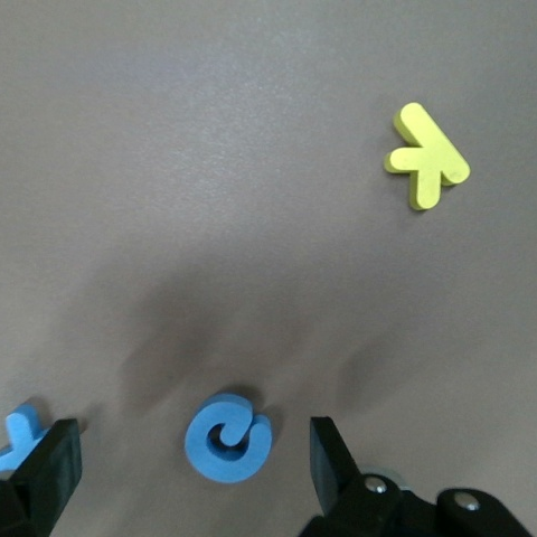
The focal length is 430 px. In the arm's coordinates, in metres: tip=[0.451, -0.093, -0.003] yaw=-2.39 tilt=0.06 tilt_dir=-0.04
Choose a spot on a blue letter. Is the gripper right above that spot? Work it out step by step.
Blue letter: pixel (227, 435)
Where the gripper would land: (195, 427)
Gap right in the picture ≈ 0.012 m
Gap up in the picture ≈ -0.002 m
Picture right, in the arm's axes = (cos(yaw), sin(yaw)) = (cos(-2.39), sin(-2.39)) = (-0.731, -0.683)
Picture up, in the arm's axes = (-sin(yaw), cos(yaw)) = (0.683, -0.731)
Move = gap right * picture right + gap up * picture up = 0.012 * (-0.731, -0.683) + (-0.002) * (0.683, -0.731) = (-0.010, -0.007) m
Target = tip + move = (0.451, -0.093) + (-0.010, -0.007) = (0.441, -0.100) m
Distance to move = sqrt((-0.010)^2 + (-0.007)^2) = 0.012 m
Lined up (within 0.02 m)? 0.012 < 0.02, so yes
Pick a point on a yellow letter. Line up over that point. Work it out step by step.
Yellow letter: pixel (426, 168)
Where the gripper would land: (195, 427)
Gap right in the picture ≈ 0.084 m
Gap up in the picture ≈ 0.096 m
Picture right, in the arm's axes = (cos(yaw), sin(yaw)) = (cos(-2.39), sin(-2.39)) = (-0.731, -0.683)
Picture up, in the arm's axes = (-sin(yaw), cos(yaw)) = (0.683, -0.731)
Move = gap right * picture right + gap up * picture up = 0.084 * (-0.731, -0.683) + 0.096 * (0.683, -0.731) = (0.004, -0.128) m
Target = tip + move = (0.451, -0.093) + (0.004, -0.128) = (0.455, -0.221) m
Distance to move = sqrt(0.004^2 + (-0.128)^2) = 0.128 m
Lined up to begin with (within 0.02 m)? 0.128 >= 0.02, so no
